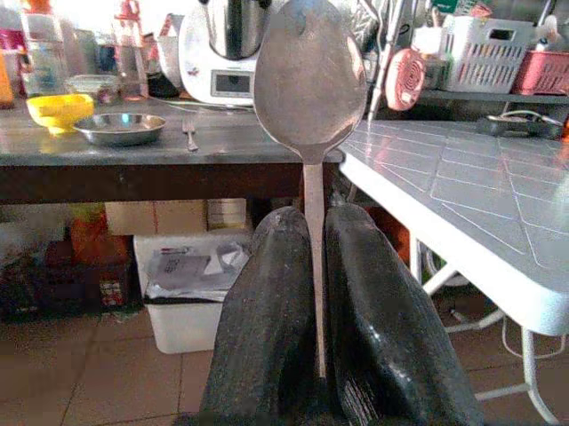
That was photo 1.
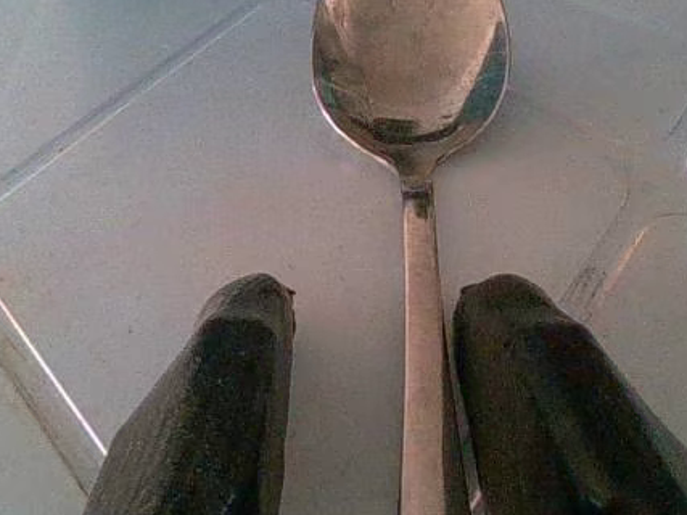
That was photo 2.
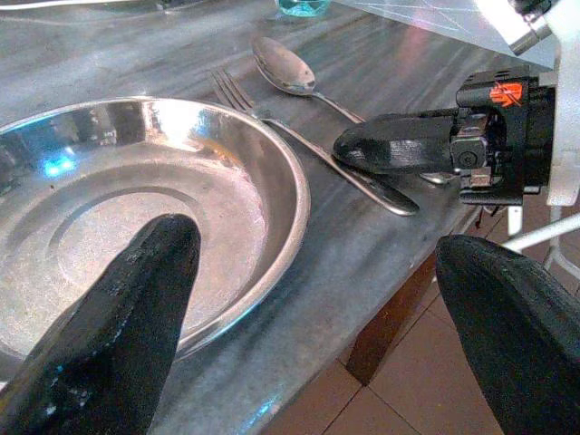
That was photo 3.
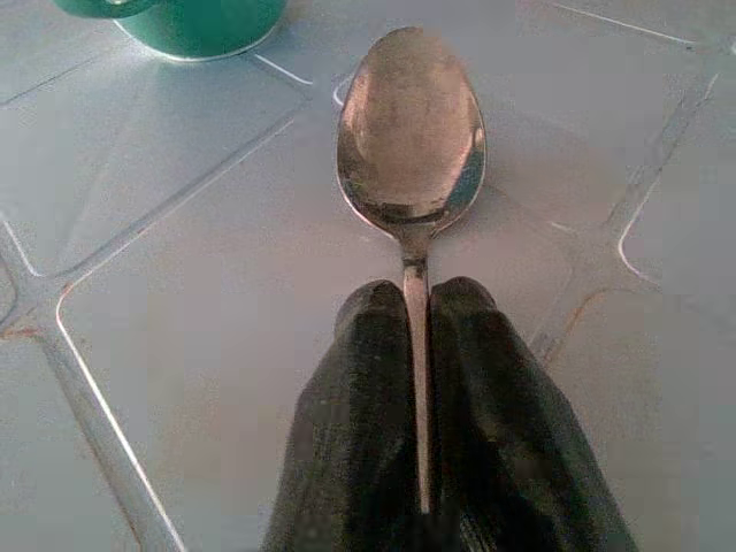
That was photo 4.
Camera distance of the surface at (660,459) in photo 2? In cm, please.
roughly 6.4 centimeters
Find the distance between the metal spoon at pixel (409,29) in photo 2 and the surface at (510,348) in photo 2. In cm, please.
roughly 7.9 centimeters
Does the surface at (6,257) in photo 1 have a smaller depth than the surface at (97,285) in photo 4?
nope
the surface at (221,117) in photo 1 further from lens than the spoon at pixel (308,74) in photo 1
yep
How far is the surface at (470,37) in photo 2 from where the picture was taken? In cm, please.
roughly 13.2 centimeters
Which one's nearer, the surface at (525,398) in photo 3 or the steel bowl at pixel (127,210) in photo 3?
the surface at (525,398) in photo 3
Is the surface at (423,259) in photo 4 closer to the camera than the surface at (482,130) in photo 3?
yep
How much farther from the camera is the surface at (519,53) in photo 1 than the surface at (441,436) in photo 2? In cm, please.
92.9 centimeters
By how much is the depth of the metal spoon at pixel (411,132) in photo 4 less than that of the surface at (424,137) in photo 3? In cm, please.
5.4 centimeters
